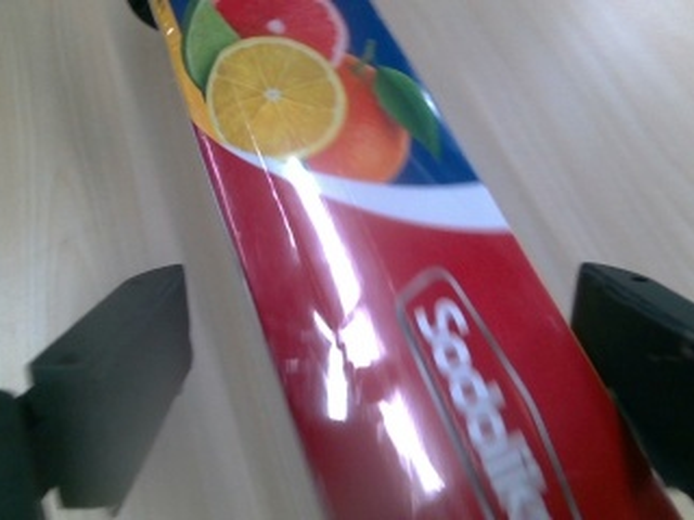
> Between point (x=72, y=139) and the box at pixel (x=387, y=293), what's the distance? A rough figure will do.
Approx. 9 inches.
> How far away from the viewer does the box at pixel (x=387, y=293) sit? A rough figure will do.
Approx. 3 inches.
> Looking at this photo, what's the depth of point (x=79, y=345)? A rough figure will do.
Approx. 3 inches.
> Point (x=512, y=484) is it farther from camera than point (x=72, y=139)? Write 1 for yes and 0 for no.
0
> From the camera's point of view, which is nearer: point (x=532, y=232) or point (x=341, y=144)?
Point (x=341, y=144).
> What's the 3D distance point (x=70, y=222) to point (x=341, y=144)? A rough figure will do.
Approx. 7 inches.
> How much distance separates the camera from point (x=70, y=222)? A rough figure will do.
Approx. 9 inches.
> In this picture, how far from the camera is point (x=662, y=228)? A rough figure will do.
Approx. 9 inches.
